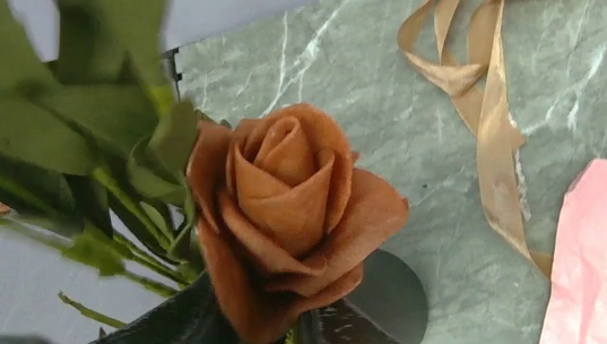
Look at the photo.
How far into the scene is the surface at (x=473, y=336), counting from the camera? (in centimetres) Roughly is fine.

around 37 centimetres

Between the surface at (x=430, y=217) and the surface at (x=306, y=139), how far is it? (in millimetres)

around 304 millimetres

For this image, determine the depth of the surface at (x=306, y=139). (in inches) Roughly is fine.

around 4 inches

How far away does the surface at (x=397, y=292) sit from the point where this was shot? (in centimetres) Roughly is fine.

around 36 centimetres

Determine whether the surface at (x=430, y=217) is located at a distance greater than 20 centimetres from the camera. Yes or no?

yes

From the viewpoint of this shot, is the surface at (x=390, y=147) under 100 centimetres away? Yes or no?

yes

